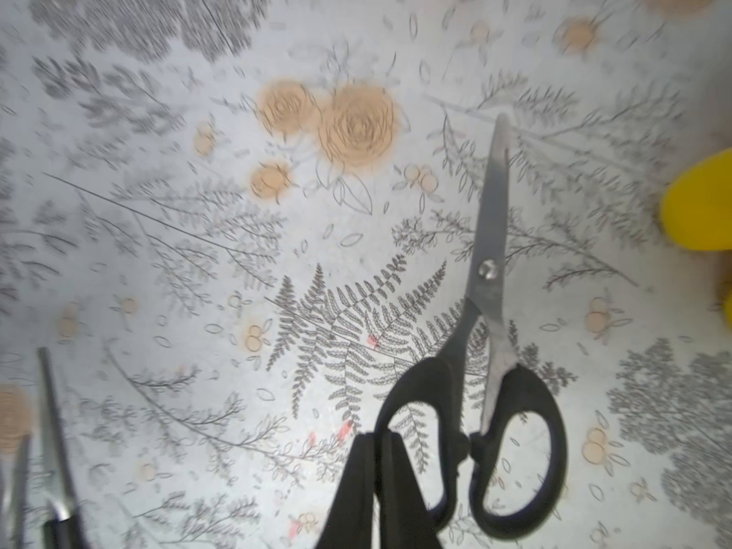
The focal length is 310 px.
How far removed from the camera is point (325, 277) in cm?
16.7

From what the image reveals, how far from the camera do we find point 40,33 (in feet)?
0.638

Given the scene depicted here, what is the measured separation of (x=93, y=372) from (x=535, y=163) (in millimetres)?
269

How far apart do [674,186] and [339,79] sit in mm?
169

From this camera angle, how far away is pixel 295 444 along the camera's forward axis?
168mm

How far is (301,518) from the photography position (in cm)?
16.7

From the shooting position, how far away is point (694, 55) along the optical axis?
0.468ft

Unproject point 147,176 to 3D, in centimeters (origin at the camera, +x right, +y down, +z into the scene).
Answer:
(-12.7, -5.3, 18.3)

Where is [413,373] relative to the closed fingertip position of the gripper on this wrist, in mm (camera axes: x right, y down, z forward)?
(12, -20, 5)

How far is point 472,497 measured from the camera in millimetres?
132

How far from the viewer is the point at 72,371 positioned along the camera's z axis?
0.617 feet

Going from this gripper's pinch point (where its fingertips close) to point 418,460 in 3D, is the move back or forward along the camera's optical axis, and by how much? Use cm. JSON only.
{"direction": "forward", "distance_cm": 6.3}

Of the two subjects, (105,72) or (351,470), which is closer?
(351,470)

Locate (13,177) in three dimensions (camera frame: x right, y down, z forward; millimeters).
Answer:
(-216, -55, 196)

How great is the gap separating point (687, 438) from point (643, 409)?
23mm

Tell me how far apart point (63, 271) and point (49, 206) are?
0.125 feet

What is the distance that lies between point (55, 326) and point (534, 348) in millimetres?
273

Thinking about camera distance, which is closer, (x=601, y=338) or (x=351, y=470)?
(x=351, y=470)

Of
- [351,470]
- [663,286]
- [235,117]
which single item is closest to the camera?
[351,470]

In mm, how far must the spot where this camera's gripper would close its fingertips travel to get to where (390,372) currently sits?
66

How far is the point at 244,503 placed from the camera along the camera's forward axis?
0.563 ft

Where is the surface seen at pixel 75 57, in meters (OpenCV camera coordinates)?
(-0.174, -0.122, 0.191)

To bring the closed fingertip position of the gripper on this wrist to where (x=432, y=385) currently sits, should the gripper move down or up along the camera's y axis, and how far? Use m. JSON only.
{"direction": "up", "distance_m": 0.017}

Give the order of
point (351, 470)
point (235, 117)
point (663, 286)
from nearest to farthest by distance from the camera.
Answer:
1. point (351, 470)
2. point (663, 286)
3. point (235, 117)

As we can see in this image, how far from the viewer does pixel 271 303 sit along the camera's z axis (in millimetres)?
171

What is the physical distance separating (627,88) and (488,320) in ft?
0.413

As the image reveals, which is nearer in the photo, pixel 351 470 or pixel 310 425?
pixel 351 470
